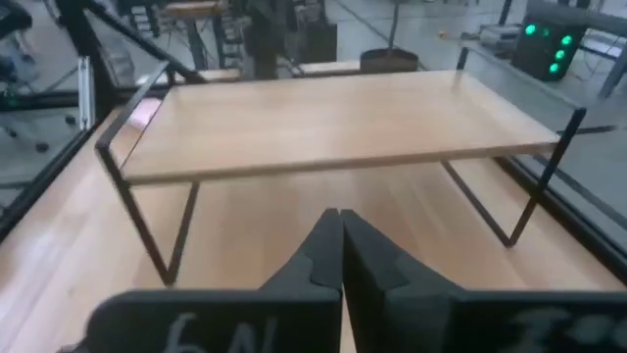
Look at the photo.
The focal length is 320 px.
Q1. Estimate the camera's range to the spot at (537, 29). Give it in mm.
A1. 1972 millimeters from the camera.

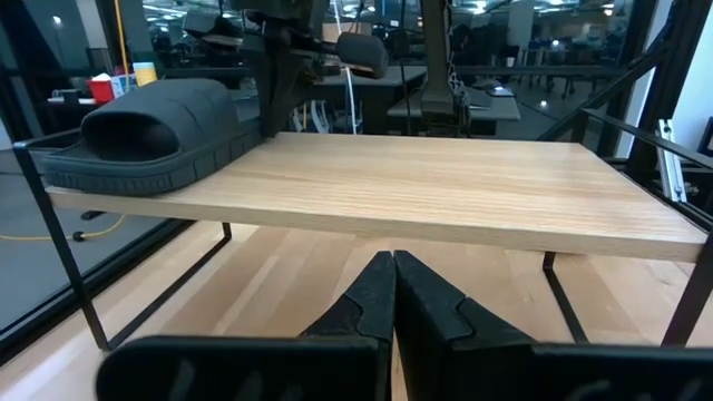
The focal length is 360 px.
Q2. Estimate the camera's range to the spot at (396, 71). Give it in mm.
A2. 1231 millimeters from the camera.

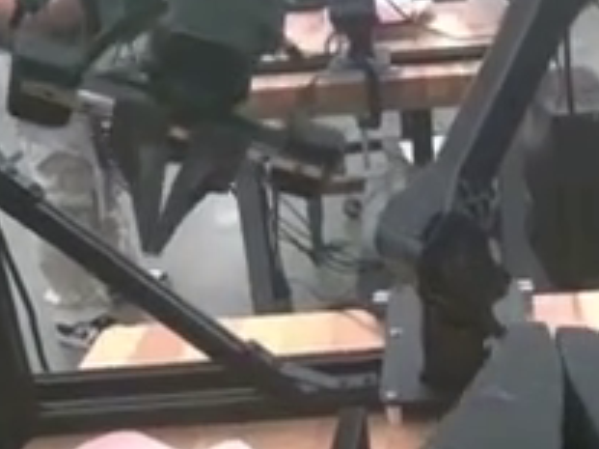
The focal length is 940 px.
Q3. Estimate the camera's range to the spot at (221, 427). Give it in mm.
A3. 767 millimeters from the camera.

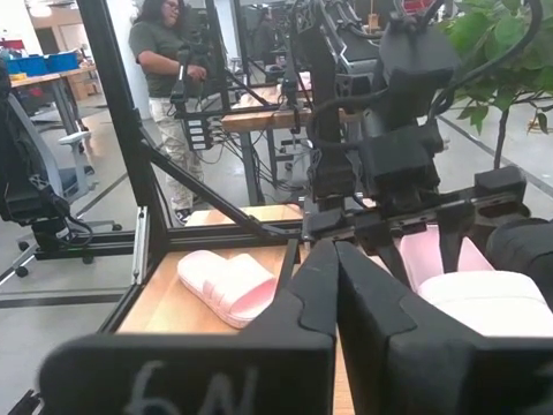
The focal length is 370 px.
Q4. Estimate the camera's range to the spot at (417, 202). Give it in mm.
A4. 309 millimeters from the camera.

